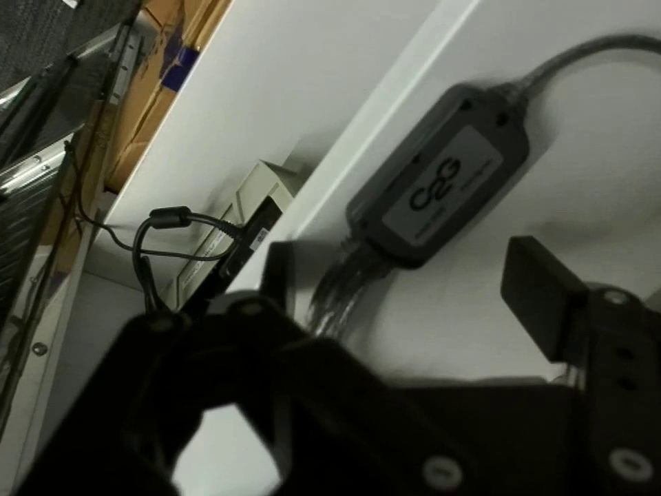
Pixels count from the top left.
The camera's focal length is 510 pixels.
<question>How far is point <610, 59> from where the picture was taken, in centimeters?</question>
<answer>14.7 cm.</answer>
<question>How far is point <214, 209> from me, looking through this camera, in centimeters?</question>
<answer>It's about 50.0 cm away.</answer>
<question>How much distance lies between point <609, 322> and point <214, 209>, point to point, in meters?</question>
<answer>Looks like 0.431 m.</answer>
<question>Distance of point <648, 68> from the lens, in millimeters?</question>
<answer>It's 150 mm away.</answer>
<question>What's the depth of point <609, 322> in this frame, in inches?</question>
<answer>4.3 in or so.</answer>
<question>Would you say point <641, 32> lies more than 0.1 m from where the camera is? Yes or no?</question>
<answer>yes</answer>
